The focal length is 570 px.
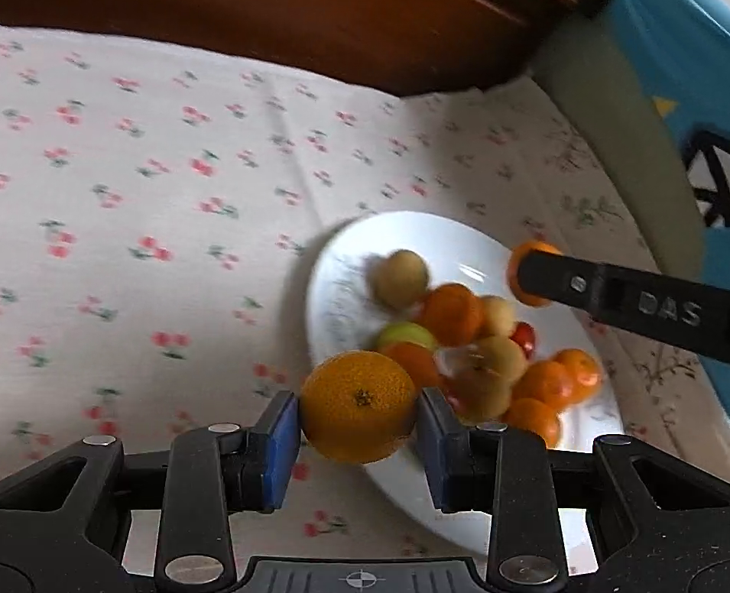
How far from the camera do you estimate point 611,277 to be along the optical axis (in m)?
0.16

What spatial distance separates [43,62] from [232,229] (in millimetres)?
145

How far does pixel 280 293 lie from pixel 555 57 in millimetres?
313

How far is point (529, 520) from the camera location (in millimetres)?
73

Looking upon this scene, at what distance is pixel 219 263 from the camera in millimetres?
255

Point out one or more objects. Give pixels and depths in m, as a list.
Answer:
- cherry-print cloth [17,212]: 0.209 m
- white plate [339,273]: 0.274 m
- green fruit [404,335]: 0.253 m
- brownish round fruit [400,277]: 0.278 m

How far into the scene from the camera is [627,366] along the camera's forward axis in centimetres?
33.3

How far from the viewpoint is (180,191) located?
0.26 meters

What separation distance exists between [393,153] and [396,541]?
256mm

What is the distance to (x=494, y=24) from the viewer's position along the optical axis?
0.39 meters

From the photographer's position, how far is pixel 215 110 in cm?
30.8

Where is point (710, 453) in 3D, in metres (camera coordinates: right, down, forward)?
(0.209, 0.098, 0.293)

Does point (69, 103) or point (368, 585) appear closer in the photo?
point (368, 585)

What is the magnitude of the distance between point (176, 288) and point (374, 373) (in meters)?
0.12

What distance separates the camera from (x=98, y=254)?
0.22 meters

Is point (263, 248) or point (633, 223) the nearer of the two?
point (263, 248)

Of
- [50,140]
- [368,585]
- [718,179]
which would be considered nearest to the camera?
[368,585]

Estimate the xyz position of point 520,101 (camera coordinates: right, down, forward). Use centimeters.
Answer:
(12.2, -15.1, 41.6)
